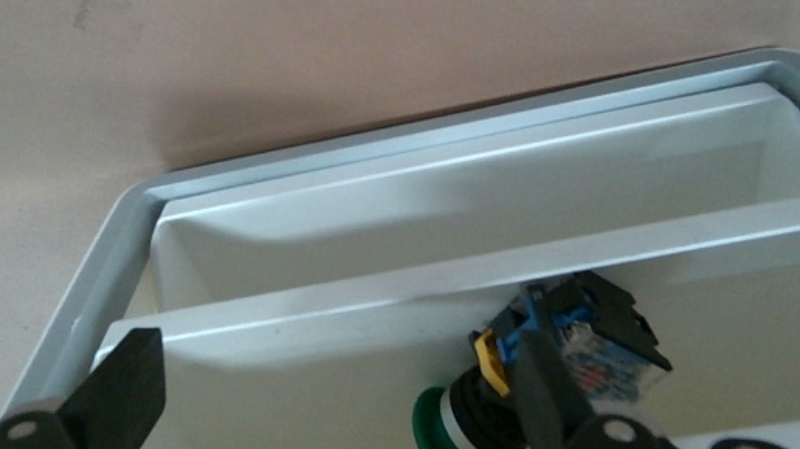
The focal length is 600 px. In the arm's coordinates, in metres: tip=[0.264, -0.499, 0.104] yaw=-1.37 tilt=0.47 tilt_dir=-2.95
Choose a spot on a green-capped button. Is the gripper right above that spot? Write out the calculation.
Green-capped button: at (459, 423)
Spot straight below the gripper: (344, 294)
Offset right in the picture ≈ 0.034 m
Offset up in the picture ≈ -0.037 m
Picture right, in the arm's axes = (cos(yaw), sin(yaw)) = (cos(-1.37), sin(-1.37)) = (0.199, -0.980)
Picture up, in the arm's axes = (-sin(yaw), cos(yaw)) = (0.980, 0.199)
Move = offset right · picture right + offset up · picture up = 0.034 · (0.199, -0.980) + (-0.037) · (0.980, 0.199) = (-0.029, -0.041) m
Goal = tip + move = (0.264, -0.499) + (-0.029, -0.041) = (0.235, -0.540) m
Length of the move = √((-0.029)² + (-0.041)²) = 0.050 m
Lined up (within 0.02 m)? 0.050 ≥ 0.02, so no
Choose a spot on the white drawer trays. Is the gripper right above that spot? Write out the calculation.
White drawer trays: at (344, 223)
Spot straight below the gripper: (344, 294)
Offset right in the picture ≈ -0.004 m
Offset up in the picture ≈ -0.025 m (measured in the arm's xy plane; from this camera angle, the point appears above the landing spot)
Picture right, in the arm's axes = (cos(yaw), sin(yaw)) = (cos(-1.37), sin(-1.37)) = (0.199, -0.980)
Picture up, in the arm's axes = (-sin(yaw), cos(yaw)) = (0.980, 0.199)
Move = offset right · picture right + offset up · picture up = -0.004 · (0.199, -0.980) + (-0.025) · (0.980, 0.199) = (-0.025, -0.001) m
Goal = tip + move = (0.264, -0.499) + (-0.025, -0.001) = (0.239, -0.500) m
Length of the move = √((-0.025)² + (-0.001)²) = 0.025 m
Lined up (within 0.02 m)? 0.025 ≥ 0.02, so no
